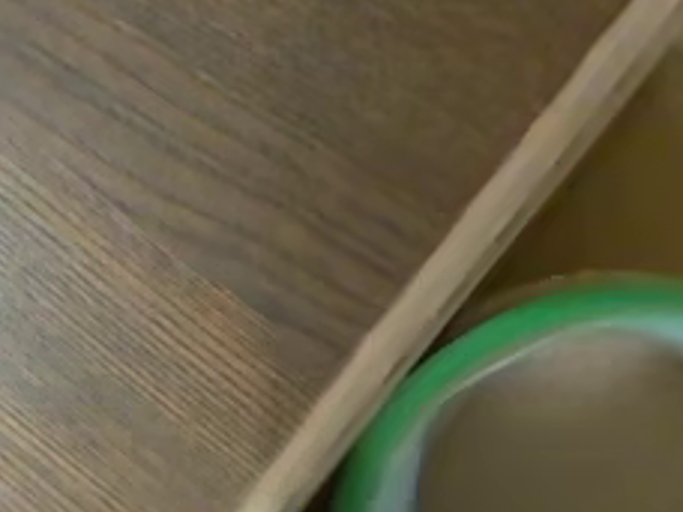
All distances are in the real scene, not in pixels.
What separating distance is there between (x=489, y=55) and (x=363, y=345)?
0.220 ft

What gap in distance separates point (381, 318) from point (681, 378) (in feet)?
0.205

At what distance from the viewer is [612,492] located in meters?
0.201

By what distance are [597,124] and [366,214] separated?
0.051 meters

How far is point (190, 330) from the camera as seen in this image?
217 millimetres

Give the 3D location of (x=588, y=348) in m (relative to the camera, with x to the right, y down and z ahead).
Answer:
(0.051, 0.019, 0.202)

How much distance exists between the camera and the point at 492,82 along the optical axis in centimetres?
20.5

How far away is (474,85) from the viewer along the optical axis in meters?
0.206

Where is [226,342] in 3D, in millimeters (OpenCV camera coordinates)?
(-26, 19, 216)

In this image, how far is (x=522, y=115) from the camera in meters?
0.204

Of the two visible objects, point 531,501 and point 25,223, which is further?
point 25,223

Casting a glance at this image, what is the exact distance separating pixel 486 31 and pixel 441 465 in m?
0.092

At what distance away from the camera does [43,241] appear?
223 mm

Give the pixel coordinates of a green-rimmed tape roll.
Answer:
[654, 312]

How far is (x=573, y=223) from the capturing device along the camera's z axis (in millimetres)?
202

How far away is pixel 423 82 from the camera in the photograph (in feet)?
0.682
